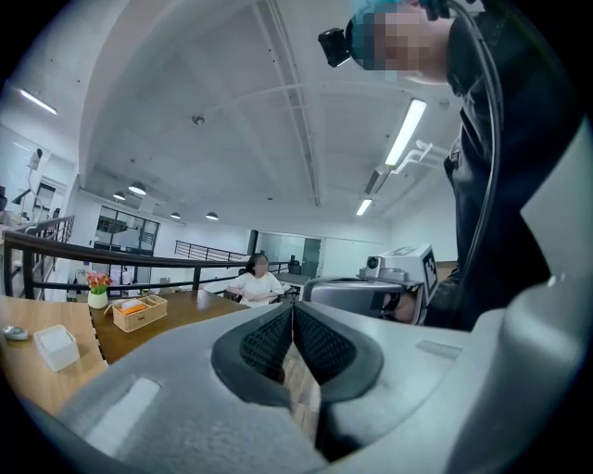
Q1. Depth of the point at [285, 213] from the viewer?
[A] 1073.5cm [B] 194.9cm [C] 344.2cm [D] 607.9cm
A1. D

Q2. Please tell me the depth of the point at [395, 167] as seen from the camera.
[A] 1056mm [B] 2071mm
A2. B

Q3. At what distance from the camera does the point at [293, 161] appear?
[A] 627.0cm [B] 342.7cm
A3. B

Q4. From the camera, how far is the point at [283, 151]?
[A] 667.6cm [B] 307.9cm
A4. B

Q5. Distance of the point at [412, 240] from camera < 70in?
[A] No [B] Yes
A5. A

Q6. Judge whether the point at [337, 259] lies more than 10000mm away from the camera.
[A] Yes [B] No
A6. B

